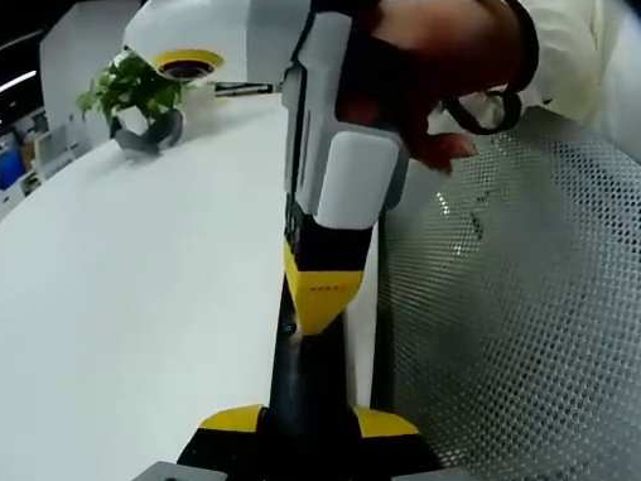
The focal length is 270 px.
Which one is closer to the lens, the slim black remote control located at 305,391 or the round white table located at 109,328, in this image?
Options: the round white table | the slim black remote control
the slim black remote control
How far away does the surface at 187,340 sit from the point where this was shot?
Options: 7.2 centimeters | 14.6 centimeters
14.6 centimeters
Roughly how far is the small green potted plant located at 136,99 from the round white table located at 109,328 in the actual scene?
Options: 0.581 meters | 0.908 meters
0.581 meters
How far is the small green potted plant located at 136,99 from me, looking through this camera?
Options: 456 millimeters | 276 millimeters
456 millimeters
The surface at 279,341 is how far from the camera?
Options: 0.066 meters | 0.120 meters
0.120 meters
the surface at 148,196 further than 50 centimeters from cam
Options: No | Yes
No
